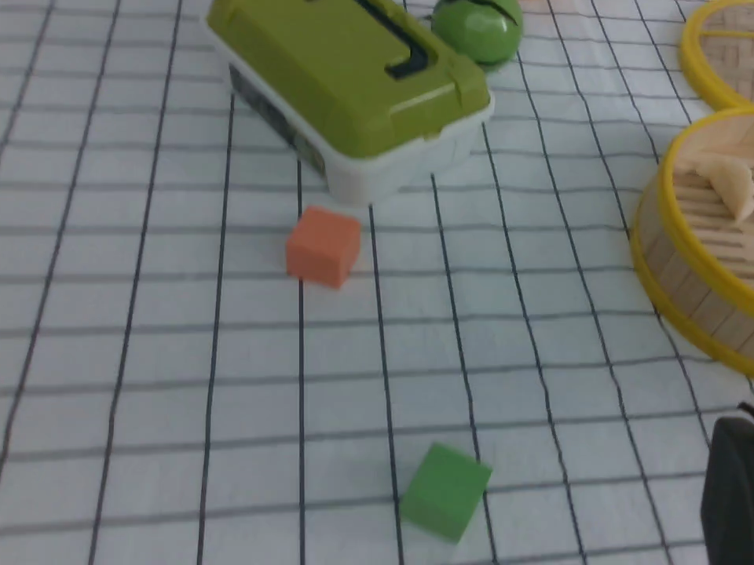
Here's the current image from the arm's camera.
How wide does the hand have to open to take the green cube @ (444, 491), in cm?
3.5
